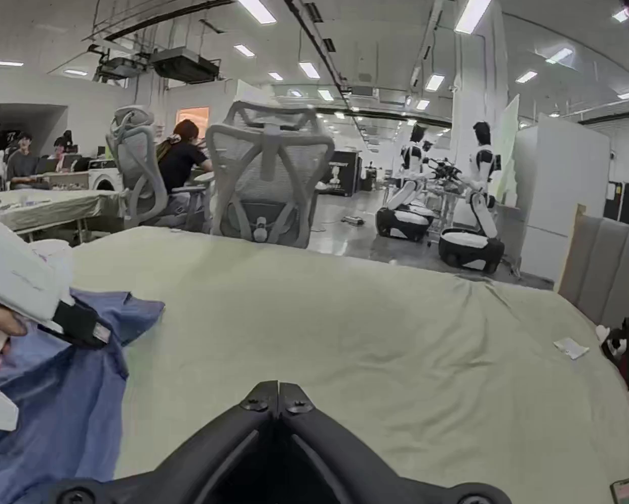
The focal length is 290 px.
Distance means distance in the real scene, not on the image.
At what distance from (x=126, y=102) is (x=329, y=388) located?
8136 millimetres

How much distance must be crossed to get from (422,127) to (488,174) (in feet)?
4.500

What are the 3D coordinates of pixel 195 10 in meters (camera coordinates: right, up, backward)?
(-1.905, 4.185, -3.518)

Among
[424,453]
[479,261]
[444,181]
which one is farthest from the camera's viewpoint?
[444,181]

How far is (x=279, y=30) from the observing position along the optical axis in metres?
5.467

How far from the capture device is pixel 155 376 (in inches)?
14.72

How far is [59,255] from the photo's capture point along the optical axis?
77.2 centimetres

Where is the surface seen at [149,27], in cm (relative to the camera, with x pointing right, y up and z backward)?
(-375.4, 545.7, -473.2)

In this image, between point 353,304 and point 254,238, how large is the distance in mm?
614

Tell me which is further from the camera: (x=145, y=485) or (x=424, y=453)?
(x=424, y=453)

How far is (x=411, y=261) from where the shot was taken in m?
2.889

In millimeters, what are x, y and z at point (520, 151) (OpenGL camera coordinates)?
(2551, 1218, -2835)

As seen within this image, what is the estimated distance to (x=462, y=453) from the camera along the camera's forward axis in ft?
0.986

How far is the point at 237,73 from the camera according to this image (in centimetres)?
652.3

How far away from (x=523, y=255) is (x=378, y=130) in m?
5.560

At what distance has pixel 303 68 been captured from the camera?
21.537 ft

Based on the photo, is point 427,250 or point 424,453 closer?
point 424,453

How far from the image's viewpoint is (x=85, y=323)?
9.95 inches

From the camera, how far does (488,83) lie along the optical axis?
4.480 m

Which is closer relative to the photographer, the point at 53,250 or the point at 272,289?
the point at 272,289

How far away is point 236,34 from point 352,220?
5681 mm

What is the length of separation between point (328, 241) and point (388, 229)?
0.940 meters

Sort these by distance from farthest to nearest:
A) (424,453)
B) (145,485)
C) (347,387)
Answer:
(347,387)
(424,453)
(145,485)
